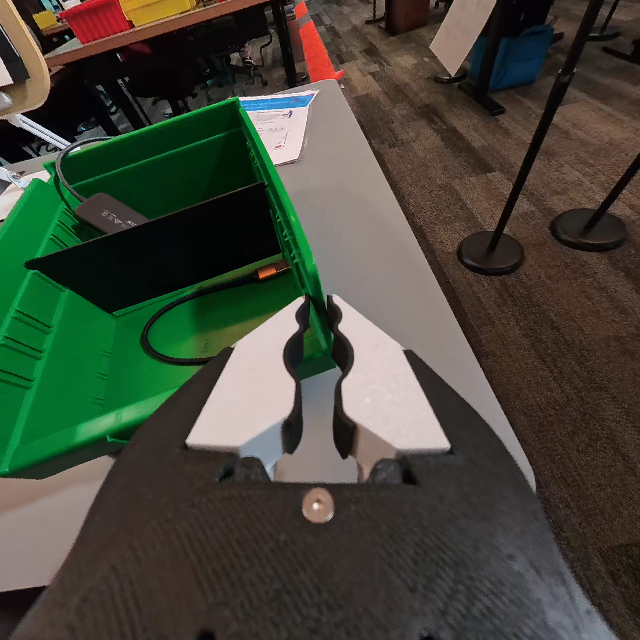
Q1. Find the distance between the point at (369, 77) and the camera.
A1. 251.4cm

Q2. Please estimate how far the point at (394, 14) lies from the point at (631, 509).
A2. 455.8cm

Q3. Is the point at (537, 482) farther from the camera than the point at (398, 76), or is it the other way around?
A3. the point at (398, 76)

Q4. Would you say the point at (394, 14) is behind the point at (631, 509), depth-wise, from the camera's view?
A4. yes

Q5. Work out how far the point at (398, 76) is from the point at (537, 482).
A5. 311.9cm

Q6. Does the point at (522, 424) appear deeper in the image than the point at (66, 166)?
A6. yes

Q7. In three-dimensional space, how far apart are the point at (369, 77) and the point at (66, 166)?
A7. 316.6cm

